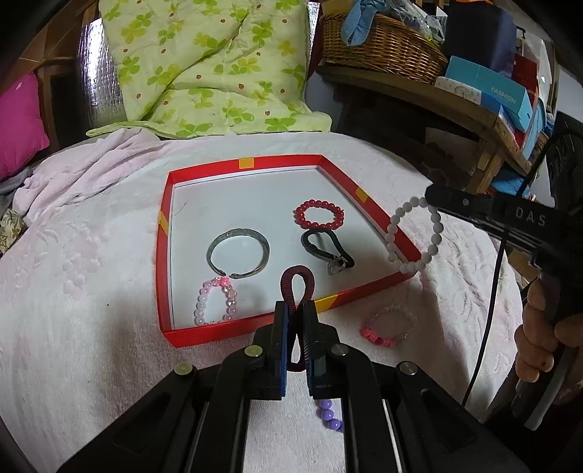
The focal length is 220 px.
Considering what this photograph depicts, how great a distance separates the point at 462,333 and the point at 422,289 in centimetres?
7.6

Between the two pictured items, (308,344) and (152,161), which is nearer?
(308,344)

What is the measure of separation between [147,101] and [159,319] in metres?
0.804

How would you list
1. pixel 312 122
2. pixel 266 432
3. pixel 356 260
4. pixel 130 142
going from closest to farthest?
pixel 266 432
pixel 356 260
pixel 130 142
pixel 312 122

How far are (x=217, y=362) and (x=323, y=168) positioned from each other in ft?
1.135

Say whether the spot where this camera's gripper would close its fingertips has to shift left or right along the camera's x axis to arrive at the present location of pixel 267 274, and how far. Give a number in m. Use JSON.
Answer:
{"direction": "left", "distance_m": 0.023}

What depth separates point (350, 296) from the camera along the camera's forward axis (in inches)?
7.53

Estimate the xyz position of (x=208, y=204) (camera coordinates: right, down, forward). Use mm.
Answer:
(-111, -61, 283)

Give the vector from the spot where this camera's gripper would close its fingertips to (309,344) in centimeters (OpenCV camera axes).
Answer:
(0.8, 0.4, -4.6)

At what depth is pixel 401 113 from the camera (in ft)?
2.597

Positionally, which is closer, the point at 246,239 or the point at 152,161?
the point at 246,239

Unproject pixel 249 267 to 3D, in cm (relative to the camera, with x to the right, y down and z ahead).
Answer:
(-4.1, 1.7, 21.7)

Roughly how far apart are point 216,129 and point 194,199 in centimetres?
37.4

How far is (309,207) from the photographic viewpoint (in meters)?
0.296

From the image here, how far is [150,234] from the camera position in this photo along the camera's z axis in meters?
0.243

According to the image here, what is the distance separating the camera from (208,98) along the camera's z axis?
590mm

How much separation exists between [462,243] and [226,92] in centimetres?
79.9

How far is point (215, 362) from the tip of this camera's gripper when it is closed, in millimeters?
84

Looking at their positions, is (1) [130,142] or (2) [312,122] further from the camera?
(2) [312,122]

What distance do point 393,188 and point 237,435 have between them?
45.7 centimetres

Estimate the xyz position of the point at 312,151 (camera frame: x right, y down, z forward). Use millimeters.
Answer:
(51, -232, 488)

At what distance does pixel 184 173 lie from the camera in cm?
30.7

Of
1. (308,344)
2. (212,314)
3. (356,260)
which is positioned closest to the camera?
(308,344)

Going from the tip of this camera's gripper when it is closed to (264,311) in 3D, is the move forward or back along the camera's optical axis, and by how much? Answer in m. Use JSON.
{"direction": "forward", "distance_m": 0.055}

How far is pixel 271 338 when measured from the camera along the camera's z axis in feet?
0.294

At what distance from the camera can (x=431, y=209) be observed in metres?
0.157

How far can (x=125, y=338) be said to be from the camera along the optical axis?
15.1 cm
